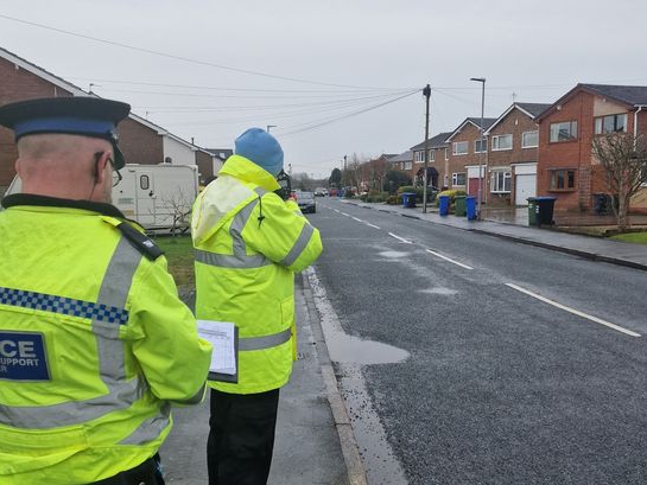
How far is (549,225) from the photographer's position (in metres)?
24.2

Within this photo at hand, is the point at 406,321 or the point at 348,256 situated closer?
the point at 406,321

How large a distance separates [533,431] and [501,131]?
4776cm

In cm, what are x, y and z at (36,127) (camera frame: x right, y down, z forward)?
(-86, -35, 178)

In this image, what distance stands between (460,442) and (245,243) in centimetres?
249

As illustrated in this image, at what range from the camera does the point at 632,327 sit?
314 inches

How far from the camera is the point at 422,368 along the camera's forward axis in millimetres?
6332

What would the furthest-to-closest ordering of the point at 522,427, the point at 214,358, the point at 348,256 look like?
the point at 348,256
the point at 522,427
the point at 214,358

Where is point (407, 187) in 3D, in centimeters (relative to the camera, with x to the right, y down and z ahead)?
(777, -504, 5472)

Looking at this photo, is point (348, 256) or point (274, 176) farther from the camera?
point (348, 256)

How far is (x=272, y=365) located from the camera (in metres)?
3.09

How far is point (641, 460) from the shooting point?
4.11m

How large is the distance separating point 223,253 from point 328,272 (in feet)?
34.6

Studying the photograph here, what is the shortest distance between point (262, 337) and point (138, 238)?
143 centimetres

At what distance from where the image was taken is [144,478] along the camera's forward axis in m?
1.85

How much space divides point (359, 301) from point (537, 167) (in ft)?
112

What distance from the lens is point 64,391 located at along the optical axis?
1704mm

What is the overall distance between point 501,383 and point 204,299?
12.0 feet

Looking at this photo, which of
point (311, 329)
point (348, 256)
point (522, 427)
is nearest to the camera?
point (522, 427)

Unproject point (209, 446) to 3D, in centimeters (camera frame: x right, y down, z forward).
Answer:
(-63, 114, 331)

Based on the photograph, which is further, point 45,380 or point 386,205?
point 386,205

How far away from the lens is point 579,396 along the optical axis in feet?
17.7

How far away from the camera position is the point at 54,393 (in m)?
1.70
